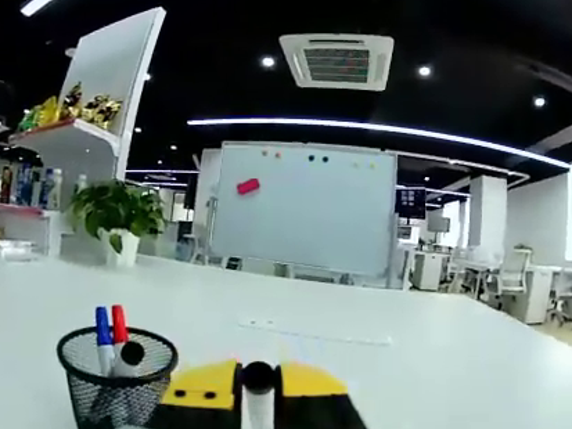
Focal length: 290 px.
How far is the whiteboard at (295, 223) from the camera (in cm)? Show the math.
Physical size ≈ 60.7 cm
Edges: (290, 267), (305, 143)
Size in the image = √((305 - 290)² + (267 - 143)²) = 125 px
Depth = focal length × physical size / size in the image = 290 × 60.7 / 125 = 140.8 cm
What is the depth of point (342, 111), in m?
3.78
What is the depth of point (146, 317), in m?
0.49
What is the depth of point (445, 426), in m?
0.21
